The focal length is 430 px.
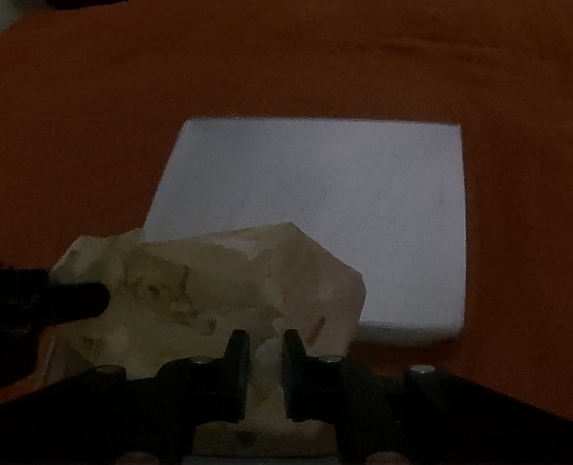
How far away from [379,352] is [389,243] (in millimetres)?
109

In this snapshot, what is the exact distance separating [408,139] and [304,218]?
0.162 m

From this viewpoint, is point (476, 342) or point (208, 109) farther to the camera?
point (208, 109)

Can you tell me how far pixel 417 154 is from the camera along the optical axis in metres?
0.472

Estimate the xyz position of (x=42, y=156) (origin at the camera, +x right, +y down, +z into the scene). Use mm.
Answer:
(-432, -139, 658)

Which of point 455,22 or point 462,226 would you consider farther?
point 455,22

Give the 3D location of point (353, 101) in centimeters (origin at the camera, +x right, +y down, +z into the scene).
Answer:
(9.3, -18.1, 56.2)

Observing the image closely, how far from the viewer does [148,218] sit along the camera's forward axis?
49.8cm

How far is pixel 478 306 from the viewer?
394 mm

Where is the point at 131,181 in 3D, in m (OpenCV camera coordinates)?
(-0.220, -0.074, 0.574)

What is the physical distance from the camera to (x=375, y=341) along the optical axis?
1.261 feet

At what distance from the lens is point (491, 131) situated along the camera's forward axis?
0.493 m

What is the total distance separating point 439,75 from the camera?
557 mm

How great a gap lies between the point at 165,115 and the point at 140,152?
0.249 feet

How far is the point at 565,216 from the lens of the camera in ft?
1.369

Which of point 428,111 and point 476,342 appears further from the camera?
point 428,111

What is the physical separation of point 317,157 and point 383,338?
0.738 feet

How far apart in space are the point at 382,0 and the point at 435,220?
471 mm

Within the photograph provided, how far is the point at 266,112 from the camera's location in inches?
22.97

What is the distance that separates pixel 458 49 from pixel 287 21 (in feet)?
0.983

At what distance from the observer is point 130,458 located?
0.183 ft
